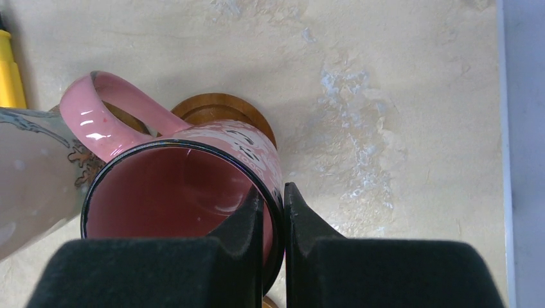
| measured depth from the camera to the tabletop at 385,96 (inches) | 9.9 |
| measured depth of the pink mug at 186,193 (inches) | 6.7 |
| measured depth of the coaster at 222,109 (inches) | 9.5 |
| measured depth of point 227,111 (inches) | 9.5 |
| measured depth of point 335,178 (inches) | 10.3 |
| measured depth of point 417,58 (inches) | 9.8 |
